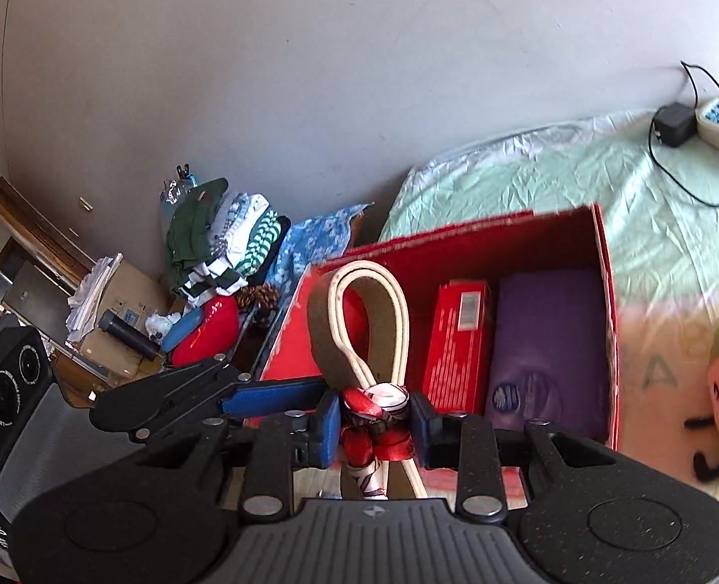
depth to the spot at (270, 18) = 20.1 inches.
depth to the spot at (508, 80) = 18.8 inches.
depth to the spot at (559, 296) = 10.9 inches.
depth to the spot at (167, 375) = 7.2 inches.
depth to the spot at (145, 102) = 30.1 inches.
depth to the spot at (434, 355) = 11.6 inches.
